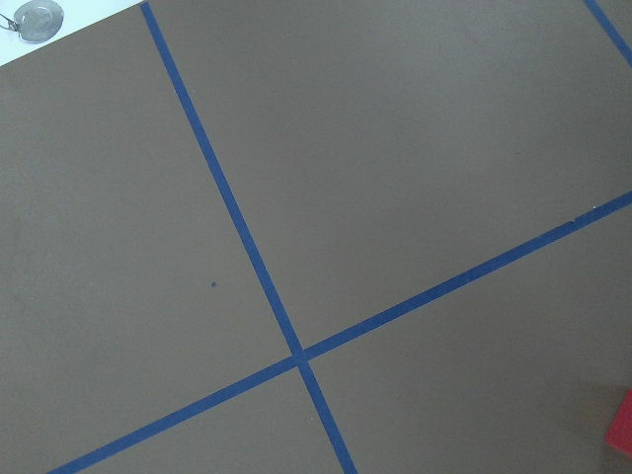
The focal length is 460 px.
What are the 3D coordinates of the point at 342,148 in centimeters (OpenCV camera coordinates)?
(2.5, -8.6, 43.6)

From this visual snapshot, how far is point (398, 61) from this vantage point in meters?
0.452

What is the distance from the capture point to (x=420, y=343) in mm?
395

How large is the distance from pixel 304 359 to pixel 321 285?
66mm

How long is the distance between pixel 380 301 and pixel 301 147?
0.163 metres

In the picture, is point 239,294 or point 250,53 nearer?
point 239,294

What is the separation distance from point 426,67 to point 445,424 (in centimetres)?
32.9

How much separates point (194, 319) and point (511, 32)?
16.19 inches

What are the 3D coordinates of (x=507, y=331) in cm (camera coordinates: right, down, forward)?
(16.3, 7.9, 39.2)

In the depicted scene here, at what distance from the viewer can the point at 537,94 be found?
436 millimetres

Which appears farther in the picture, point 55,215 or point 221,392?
point 55,215

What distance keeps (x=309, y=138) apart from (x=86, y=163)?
0.221m

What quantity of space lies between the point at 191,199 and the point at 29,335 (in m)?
0.191

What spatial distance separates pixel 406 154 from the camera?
1.415 ft

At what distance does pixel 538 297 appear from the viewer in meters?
0.396

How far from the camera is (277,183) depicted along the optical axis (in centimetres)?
43.3

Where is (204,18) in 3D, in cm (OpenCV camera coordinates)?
(-11.6, -23.0, 47.6)

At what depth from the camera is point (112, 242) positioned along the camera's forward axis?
43.1 cm

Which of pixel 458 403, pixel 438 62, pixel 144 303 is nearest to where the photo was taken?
pixel 458 403

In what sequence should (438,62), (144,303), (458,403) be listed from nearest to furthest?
(458,403)
(144,303)
(438,62)

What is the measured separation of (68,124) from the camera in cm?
46.0

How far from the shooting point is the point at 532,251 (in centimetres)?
40.5

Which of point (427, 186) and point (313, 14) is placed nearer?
point (427, 186)
